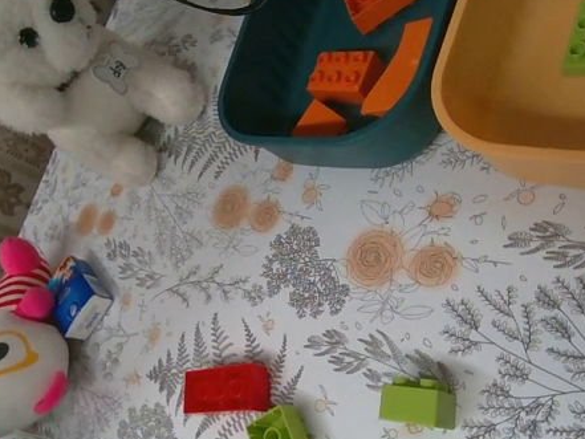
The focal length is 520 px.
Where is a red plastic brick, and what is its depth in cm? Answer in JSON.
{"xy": [238, 387], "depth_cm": 36.1}
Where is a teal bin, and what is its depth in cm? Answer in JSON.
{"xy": [301, 23], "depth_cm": 42.9}
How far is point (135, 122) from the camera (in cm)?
51.5
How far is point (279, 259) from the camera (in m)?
0.397
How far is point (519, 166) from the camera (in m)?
0.265
